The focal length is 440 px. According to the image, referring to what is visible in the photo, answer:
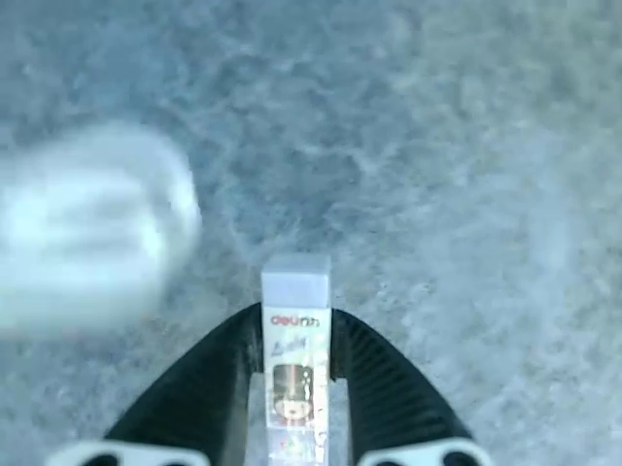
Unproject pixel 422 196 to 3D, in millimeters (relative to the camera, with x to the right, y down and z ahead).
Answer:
(33, -12, 144)

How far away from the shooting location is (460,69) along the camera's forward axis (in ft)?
0.441

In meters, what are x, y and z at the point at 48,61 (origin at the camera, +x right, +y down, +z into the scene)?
(-0.084, -0.052, 0.133)

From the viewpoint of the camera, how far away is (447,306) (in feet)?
0.507

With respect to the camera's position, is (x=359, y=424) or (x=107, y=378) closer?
(x=359, y=424)

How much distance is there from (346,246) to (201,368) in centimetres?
6.6

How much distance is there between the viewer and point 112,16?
13.0cm

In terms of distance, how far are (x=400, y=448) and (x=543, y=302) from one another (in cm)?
10.1

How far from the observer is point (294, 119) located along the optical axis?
13.8 cm

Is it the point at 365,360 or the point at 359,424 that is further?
the point at 365,360

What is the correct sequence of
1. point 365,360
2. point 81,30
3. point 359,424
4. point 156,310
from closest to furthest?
point 359,424
point 365,360
point 81,30
point 156,310

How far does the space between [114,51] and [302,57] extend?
57 mm

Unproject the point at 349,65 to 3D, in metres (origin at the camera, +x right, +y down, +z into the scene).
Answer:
(0.008, -0.051, 0.134)

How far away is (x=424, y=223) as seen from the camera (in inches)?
5.78

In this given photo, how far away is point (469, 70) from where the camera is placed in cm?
13.4

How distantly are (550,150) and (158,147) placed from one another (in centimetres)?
12.5

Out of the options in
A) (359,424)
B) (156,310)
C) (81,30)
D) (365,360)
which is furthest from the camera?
(156,310)

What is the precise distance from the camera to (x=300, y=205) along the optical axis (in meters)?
0.145

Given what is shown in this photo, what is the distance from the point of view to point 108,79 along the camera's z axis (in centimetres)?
13.5

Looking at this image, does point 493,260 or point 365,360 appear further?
point 493,260

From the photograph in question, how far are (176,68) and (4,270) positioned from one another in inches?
3.62

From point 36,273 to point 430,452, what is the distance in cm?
14.1

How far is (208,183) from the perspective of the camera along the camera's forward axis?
0.143 m
